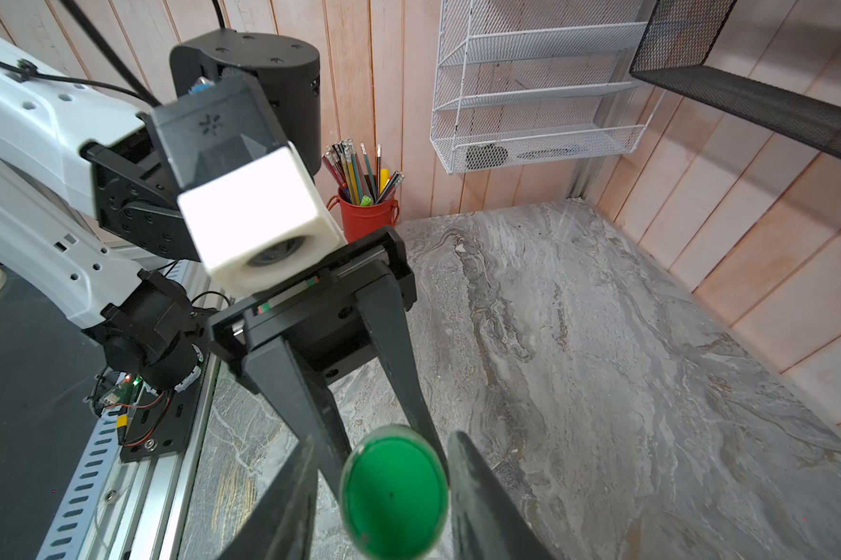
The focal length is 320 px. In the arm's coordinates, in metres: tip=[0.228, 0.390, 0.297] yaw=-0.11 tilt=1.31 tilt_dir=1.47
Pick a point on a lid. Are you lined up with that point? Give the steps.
Lid: at (396, 492)
Where the gripper would land if lowered straight down: (388, 452)
Gap right in the picture ≈ 0.002 m
Gap up in the picture ≈ -0.008 m
Picture right, in the arm's axes = (cos(yaw), sin(yaw)) = (cos(-0.11), sin(-0.11)) = (0.994, -0.110)
Picture up, in the arm's axes = (-sin(yaw), cos(yaw)) = (0.110, 0.994)
Move = gap right × picture right + gap up × picture up = 0.002 × (0.994, -0.110) + (-0.008) × (0.110, 0.994) = (0.001, -0.008) m
Target = tip + move = (0.228, 0.390) + (0.001, -0.008) = (0.229, 0.382) m
Distance to move = √(0.001² + (-0.008)²) = 0.008 m
Lined up (within 0.02 m)? 0.008 < 0.02, so yes
